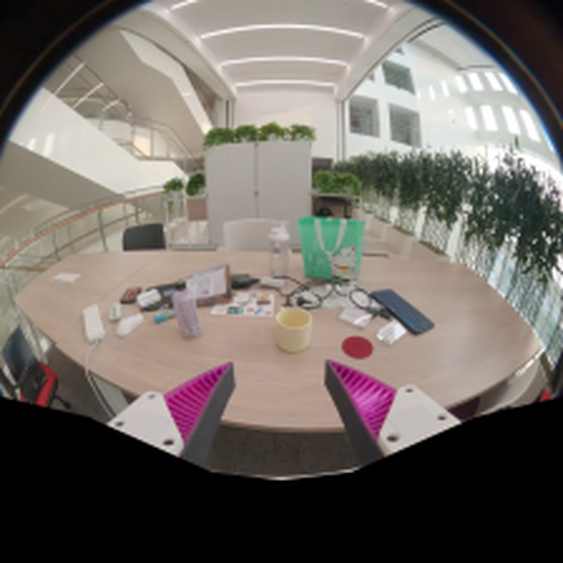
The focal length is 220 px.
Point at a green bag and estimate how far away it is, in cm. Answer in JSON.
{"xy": [330, 247], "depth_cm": 88.0}
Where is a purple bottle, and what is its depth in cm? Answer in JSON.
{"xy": [182, 300], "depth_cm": 53.8}
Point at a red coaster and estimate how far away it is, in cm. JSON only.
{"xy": [355, 348], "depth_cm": 57.0}
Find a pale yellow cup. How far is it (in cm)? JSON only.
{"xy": [295, 330], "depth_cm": 53.1}
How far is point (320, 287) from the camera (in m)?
0.880
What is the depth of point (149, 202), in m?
4.064
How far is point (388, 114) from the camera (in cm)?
453.5
